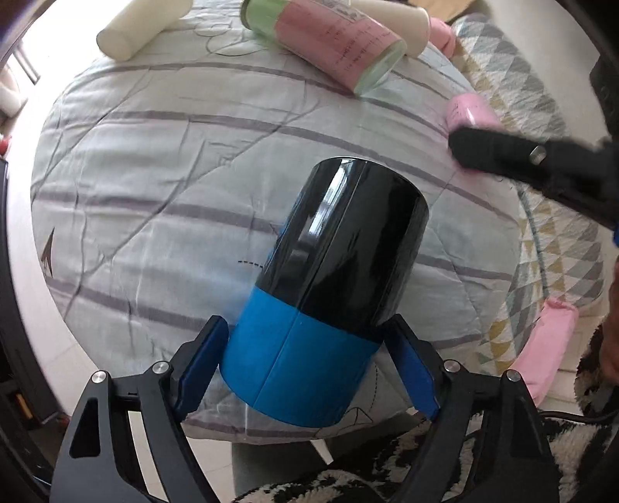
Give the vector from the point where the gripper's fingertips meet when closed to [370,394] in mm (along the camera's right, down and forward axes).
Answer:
(45, 61, 7)

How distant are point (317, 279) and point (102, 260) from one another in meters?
0.13

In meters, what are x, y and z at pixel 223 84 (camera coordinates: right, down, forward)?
(-0.061, -0.128, 0.139)

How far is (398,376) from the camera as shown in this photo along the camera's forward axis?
144mm

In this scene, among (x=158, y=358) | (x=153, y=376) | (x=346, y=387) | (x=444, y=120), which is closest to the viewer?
(x=153, y=376)

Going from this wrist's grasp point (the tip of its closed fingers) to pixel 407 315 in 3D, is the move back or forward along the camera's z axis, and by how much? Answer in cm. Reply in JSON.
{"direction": "forward", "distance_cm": 1.9}

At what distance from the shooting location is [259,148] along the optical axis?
0.14 metres

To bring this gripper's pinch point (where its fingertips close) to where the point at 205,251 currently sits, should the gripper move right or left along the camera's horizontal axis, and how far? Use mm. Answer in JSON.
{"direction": "left", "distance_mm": 55}

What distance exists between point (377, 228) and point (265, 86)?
14.3 centimetres

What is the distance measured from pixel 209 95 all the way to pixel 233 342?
16.4cm

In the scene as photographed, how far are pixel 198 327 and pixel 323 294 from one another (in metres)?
0.08

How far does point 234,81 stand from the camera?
14.1cm

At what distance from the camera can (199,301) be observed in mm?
121

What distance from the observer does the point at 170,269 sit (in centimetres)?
11.9

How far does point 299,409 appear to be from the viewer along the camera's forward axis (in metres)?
0.08

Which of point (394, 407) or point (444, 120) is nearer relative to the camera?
point (394, 407)

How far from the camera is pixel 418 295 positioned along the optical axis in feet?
0.50

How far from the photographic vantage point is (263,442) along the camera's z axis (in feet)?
0.40

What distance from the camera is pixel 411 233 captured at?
0.10 meters

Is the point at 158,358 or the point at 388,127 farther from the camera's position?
the point at 388,127

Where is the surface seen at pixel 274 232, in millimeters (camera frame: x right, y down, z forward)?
(-17, -13, 136)

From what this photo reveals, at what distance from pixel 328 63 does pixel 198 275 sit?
175mm

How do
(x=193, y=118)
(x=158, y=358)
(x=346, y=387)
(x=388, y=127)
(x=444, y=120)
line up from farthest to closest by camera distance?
(x=444, y=120) > (x=388, y=127) > (x=193, y=118) > (x=158, y=358) > (x=346, y=387)

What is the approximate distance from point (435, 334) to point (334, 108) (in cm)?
18.9

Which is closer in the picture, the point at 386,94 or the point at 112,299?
the point at 112,299

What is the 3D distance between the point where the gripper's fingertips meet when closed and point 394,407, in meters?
0.10

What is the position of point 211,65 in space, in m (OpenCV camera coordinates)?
(-0.076, -0.155, 0.139)
